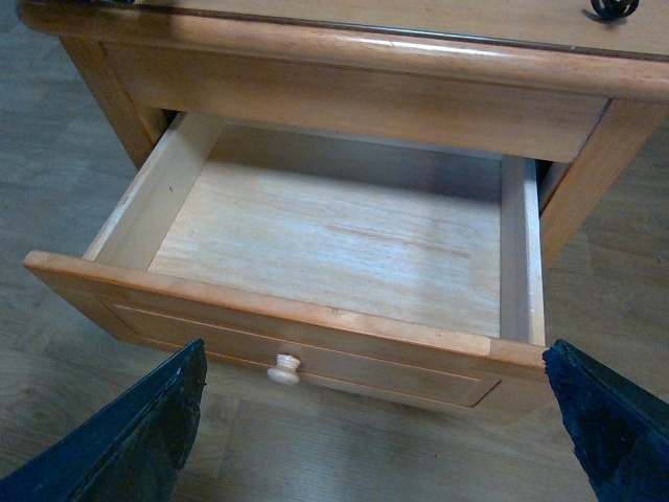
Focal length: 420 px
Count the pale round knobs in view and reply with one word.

One

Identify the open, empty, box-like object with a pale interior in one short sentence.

It is a pulled-out drawer.

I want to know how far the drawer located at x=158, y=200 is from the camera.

approx. 392mm

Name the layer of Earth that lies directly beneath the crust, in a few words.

The mantle

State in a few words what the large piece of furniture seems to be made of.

Varnished brown wood

